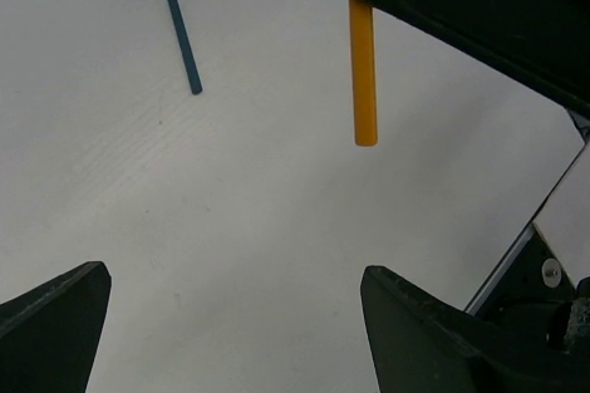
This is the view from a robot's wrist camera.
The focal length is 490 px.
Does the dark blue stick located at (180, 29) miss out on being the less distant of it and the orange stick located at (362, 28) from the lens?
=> yes
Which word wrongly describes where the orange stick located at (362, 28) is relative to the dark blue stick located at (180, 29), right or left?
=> left
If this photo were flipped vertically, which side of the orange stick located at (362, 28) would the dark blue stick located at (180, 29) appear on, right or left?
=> left
